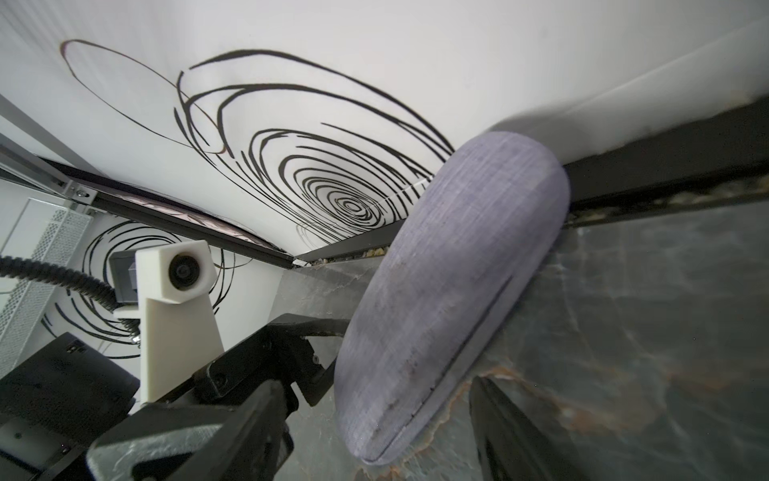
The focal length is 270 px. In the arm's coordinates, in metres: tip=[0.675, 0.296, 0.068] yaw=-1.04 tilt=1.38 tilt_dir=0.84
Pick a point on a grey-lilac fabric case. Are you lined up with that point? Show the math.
Grey-lilac fabric case: at (474, 241)
Going straight down, the gripper lands at: (470, 410)
Offset right in the image ≈ 0.045 m
Offset up in the image ≈ 0.041 m
Image right, in the arm's axes = (cos(yaw), sin(yaw)) = (cos(-1.04), sin(-1.04)) = (0.506, -0.862)
Image up, in the arm's axes = (-sin(yaw), cos(yaw)) = (0.862, 0.506)
Move = offset right × image right + offset up × image up = 0.045 × (0.506, -0.862) + 0.041 × (0.862, 0.506) = (0.058, -0.018) m
Goal = tip + move = (0.675, 0.296) + (0.058, -0.018) = (0.733, 0.278) m
Length of the move = √(0.058² + (-0.018)²) = 0.061 m
Lined up (within 0.02 m)? 0.061 ≥ 0.02, so no
